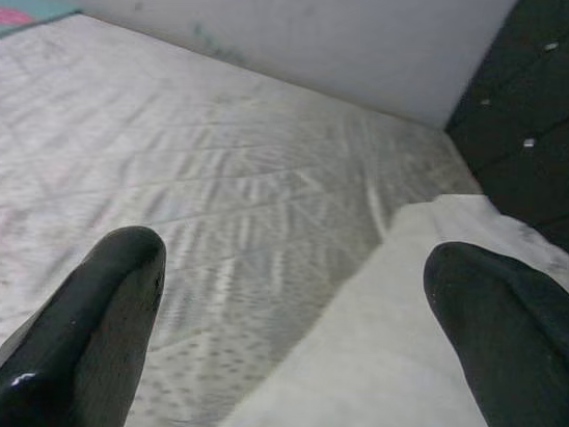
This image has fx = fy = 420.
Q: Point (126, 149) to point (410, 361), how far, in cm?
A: Roughly 59.9 cm
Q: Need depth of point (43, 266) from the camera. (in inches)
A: Roughly 19.5 in
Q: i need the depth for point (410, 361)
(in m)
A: Roughly 0.365 m
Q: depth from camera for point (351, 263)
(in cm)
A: Roughly 68.8 cm
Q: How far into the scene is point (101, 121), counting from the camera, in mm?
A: Roughly 794 mm
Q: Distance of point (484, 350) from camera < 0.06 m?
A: No
